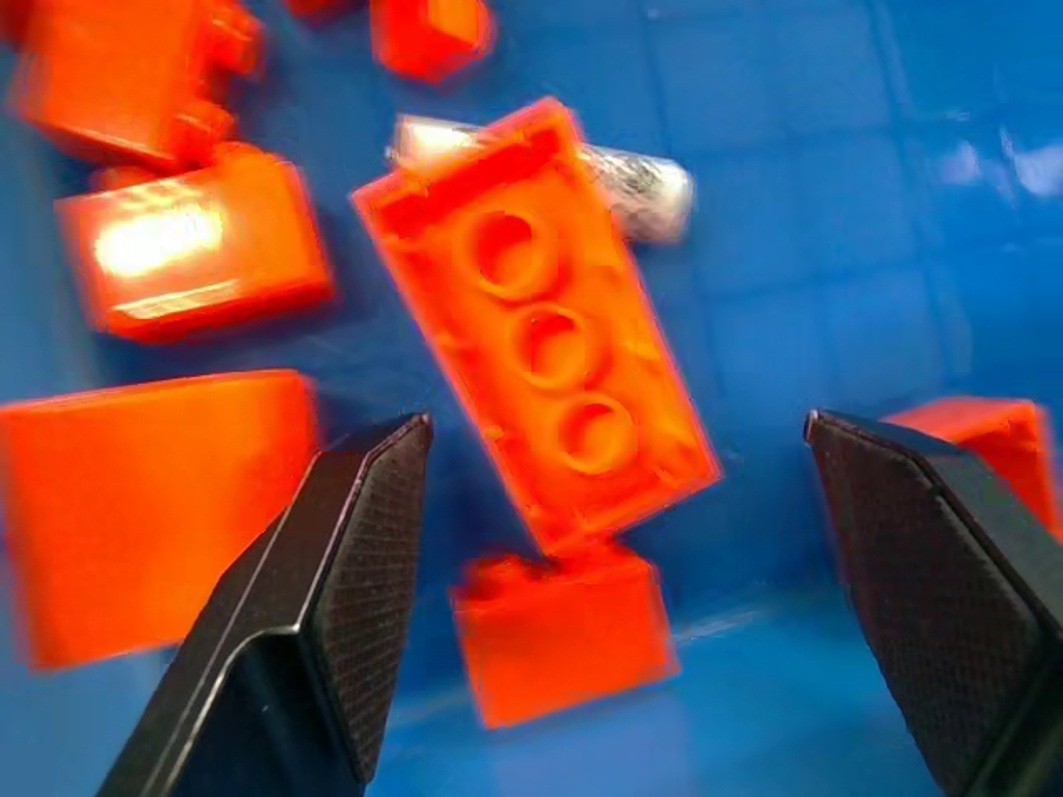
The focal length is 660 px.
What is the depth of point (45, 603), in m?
0.08
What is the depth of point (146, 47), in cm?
9.6
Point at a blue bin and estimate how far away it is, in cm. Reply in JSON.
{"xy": [869, 264], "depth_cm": 14.1}
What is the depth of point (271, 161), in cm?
9.8
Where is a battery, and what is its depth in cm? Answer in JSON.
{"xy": [648, 190], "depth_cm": 12.0}
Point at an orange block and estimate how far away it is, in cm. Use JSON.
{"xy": [507, 258], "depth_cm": 10.5}
